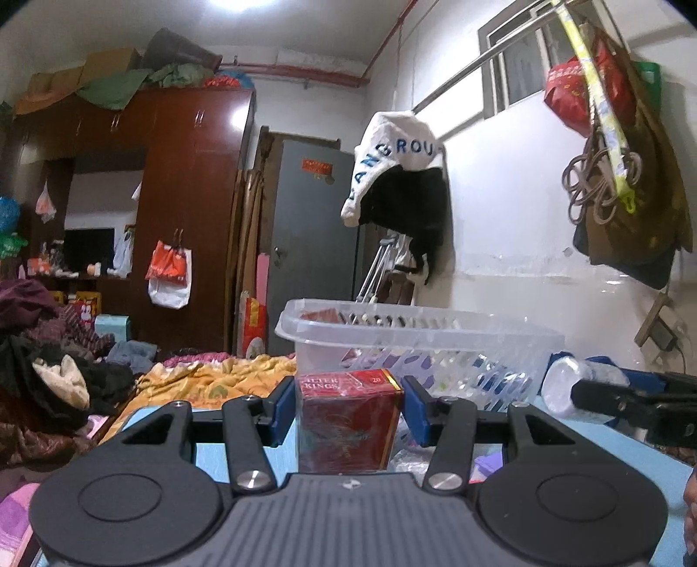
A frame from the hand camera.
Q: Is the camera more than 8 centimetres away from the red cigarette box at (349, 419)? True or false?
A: True
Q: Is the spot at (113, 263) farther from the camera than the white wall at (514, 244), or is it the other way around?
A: The spot at (113, 263)
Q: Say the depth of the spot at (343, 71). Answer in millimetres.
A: ~2597 millimetres
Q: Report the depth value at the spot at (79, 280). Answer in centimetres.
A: ~198.9 centimetres
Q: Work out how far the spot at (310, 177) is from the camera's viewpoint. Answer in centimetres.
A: ~263.2 centimetres
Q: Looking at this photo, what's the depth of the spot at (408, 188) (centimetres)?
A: ~138.7 centimetres
